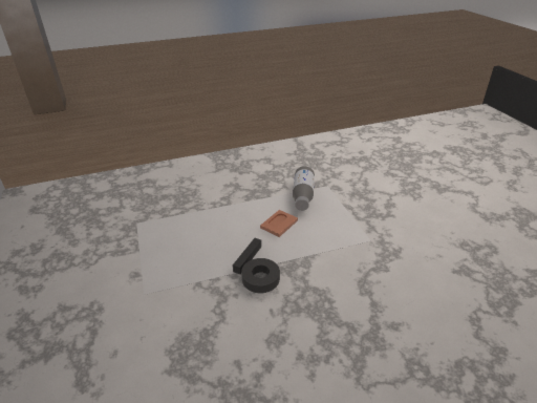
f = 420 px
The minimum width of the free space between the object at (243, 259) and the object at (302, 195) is 13.0 cm.
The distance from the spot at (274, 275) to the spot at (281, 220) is 17.6 cm.
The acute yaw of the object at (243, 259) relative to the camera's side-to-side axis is 63 deg.
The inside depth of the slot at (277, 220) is 0.5 cm.
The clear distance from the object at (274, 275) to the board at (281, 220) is 8.6 cm.
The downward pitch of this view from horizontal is 36 deg.
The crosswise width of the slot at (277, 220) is 2.5 cm.
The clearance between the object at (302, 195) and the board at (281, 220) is 2.0 cm.
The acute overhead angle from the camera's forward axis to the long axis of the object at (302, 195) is 7 deg.
